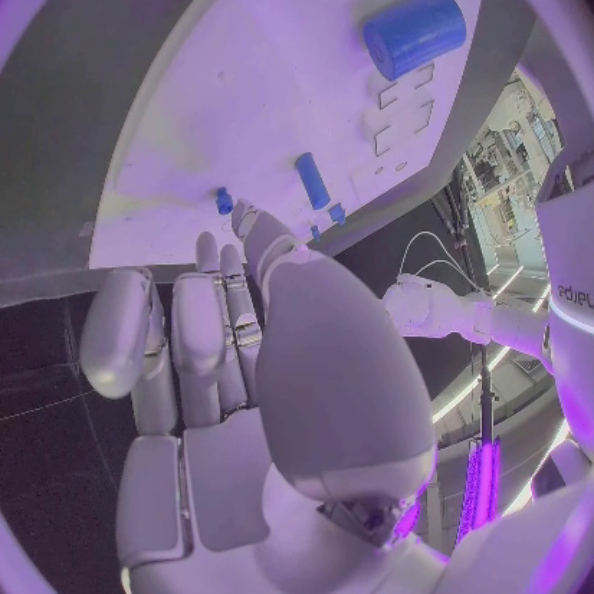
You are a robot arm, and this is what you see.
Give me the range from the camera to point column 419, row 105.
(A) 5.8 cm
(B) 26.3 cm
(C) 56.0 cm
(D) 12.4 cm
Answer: (D) 12.4 cm
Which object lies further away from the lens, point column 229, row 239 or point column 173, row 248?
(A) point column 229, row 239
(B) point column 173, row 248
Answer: (A) point column 229, row 239
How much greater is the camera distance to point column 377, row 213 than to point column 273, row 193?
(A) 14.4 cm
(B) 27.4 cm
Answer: (B) 27.4 cm
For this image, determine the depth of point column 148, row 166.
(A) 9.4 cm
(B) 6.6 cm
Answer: (A) 9.4 cm
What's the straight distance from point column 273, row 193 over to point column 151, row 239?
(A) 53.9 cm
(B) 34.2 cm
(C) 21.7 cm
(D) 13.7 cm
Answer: (D) 13.7 cm
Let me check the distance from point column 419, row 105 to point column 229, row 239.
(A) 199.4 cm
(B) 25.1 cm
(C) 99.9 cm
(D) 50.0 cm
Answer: (B) 25.1 cm
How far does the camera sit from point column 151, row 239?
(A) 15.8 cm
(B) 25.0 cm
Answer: (A) 15.8 cm
